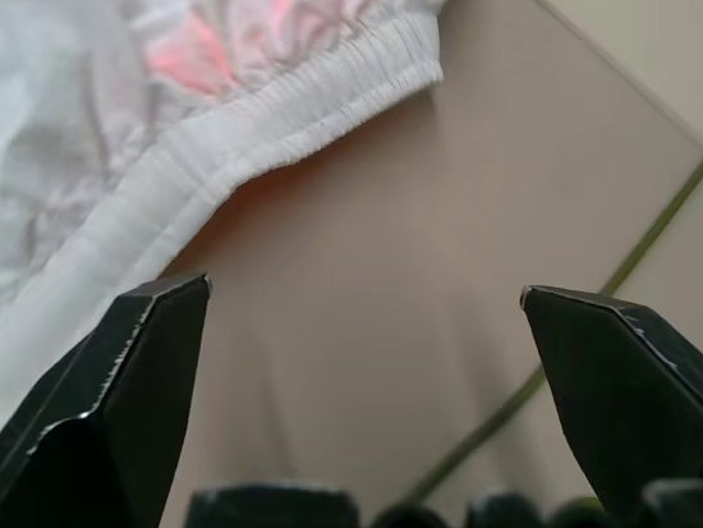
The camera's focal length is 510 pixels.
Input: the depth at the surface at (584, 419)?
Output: 8.2 cm
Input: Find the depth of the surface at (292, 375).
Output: 16.0 cm
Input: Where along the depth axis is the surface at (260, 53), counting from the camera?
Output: 16.4 cm
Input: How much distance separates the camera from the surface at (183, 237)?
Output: 14.8 cm
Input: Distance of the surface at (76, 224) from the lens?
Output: 14.7 cm
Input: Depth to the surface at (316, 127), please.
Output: 16.4 cm
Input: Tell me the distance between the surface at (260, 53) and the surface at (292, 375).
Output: 10.5 cm
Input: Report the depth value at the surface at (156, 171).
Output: 14.7 cm
